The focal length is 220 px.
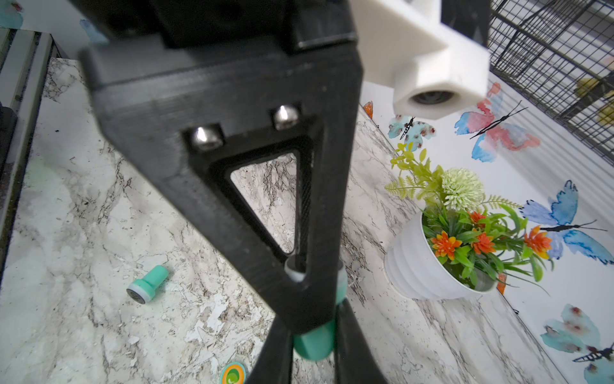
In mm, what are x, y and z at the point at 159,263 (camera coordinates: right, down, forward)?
(-185, 84, 265)

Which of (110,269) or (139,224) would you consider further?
(139,224)

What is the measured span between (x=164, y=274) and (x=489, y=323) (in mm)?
533

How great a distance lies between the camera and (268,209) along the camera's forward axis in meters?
0.362

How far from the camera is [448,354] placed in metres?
0.330

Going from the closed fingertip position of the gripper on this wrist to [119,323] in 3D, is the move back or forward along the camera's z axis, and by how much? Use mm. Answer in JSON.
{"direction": "forward", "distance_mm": 128}

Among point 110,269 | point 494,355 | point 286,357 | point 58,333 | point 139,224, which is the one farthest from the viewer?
point 494,355

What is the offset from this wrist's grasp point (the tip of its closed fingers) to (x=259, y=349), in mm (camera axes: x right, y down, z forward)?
(-58, 123, 157)

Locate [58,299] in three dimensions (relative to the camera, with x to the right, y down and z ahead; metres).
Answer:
(-0.254, 0.103, 0.218)

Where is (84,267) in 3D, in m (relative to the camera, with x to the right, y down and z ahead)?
(-0.249, 0.079, 0.238)

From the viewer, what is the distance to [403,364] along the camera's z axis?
11.77 inches

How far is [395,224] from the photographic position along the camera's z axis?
1.462 feet

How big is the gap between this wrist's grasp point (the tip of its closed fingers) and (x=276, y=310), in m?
0.041

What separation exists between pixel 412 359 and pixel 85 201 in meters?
0.485

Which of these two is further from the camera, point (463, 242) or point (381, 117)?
point (381, 117)

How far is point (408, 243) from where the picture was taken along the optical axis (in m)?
0.319

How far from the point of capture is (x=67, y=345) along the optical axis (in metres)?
0.203

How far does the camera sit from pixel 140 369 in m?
0.211

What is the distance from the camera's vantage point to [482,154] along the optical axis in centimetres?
47.2

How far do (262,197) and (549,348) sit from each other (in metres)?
0.606

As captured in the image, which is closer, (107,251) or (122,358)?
(122,358)

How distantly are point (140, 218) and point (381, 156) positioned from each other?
1.693 feet

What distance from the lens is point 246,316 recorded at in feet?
0.873

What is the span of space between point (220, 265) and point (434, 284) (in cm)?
28.3

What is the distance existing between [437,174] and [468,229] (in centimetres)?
7.9

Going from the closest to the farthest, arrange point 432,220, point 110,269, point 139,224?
point 110,269 < point 139,224 < point 432,220

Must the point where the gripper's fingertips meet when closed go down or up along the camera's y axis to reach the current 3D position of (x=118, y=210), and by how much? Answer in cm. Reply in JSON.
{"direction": "up", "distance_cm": 2.7}
